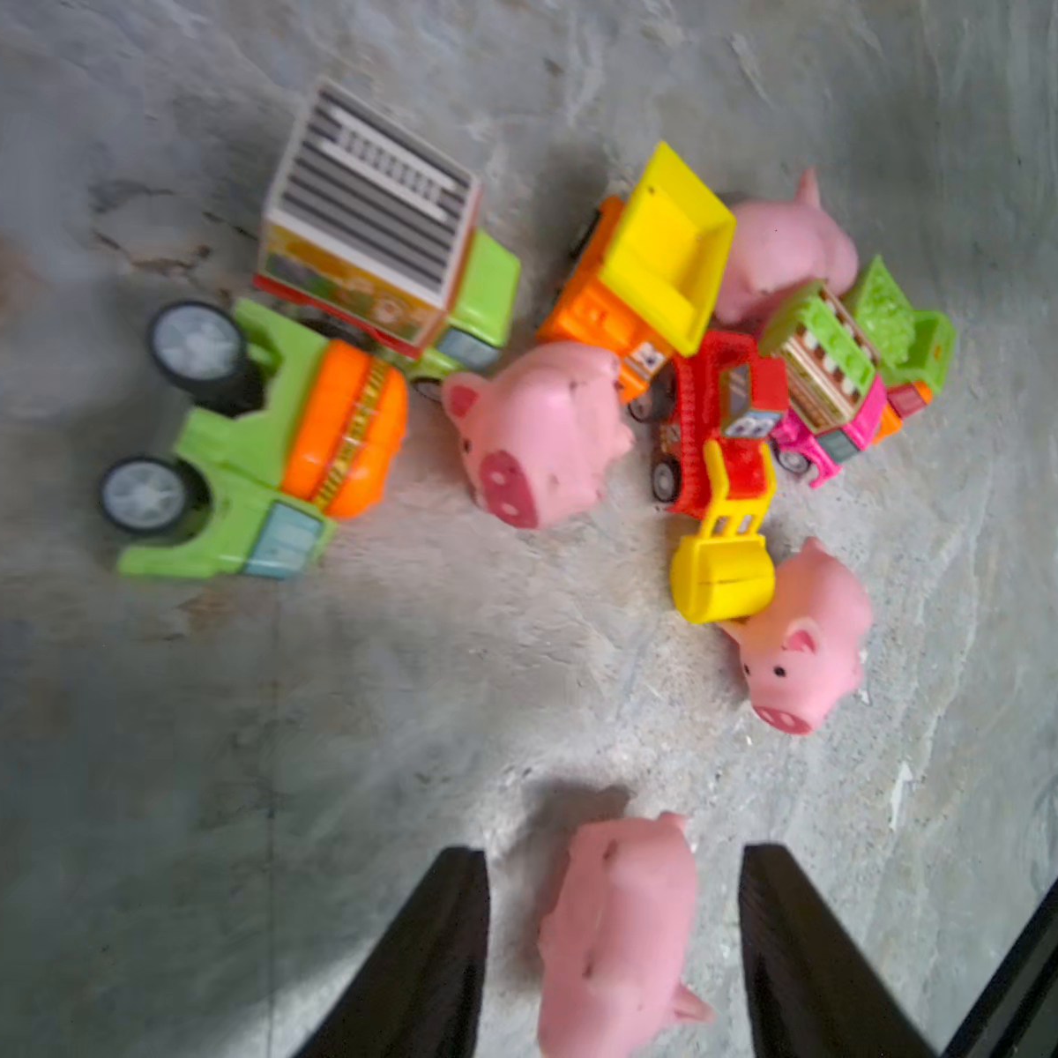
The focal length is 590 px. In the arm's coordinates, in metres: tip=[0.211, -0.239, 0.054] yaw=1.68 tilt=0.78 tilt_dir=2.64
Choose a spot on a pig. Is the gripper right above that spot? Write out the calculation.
Pig: at (616, 927)
Spot straight below the gripper: (508, 801)
Error right in the image: about 0.014 m
Error up in the image: about -0.020 m
Image right, in the arm's axes = (cos(yaw), sin(yaw)) = (cos(1.68), sin(1.68)) = (-0.109, 0.994)
Image up, in the arm's axes = (-sin(yaw), cos(yaw)) = (-0.994, -0.109)
Move = error right * image right + error up * image up = 0.014 * (-0.109, 0.994) + (-0.020) * (-0.994, -0.109) = (0.018, 0.016) m
New position = tip + move = (0.211, -0.239) + (0.018, 0.016) = (0.229, -0.223) m
Length of the move = sqrt(0.018^2 + 0.016^2) = 0.024 m
Lined up (within 0.02 m)? 0.024 >= 0.02, so no
